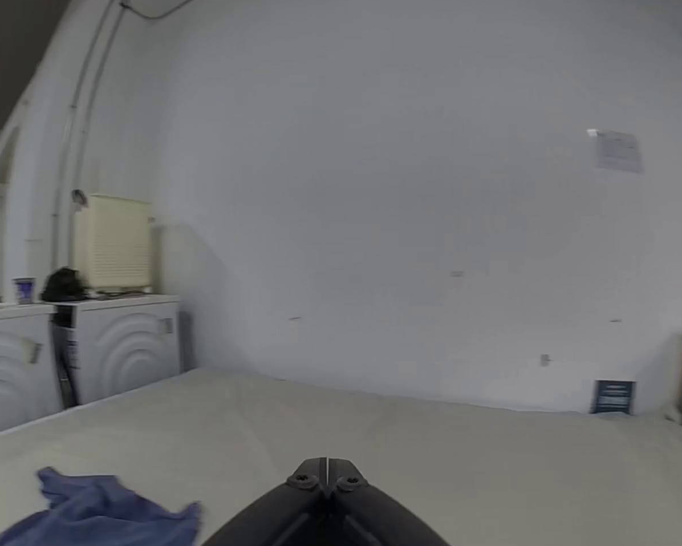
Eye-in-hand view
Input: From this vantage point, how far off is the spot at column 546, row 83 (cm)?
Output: Roughly 100.2 cm.
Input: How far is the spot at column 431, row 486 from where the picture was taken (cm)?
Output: Roughly 53.3 cm.
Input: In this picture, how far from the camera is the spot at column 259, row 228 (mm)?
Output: Roughly 1427 mm.
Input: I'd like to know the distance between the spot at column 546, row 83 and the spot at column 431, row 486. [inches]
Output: Roughly 56.6 in.
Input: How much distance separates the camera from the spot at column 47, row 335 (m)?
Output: Roughly 0.801 m.
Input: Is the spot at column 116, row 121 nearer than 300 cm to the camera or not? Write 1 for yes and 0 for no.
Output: 1
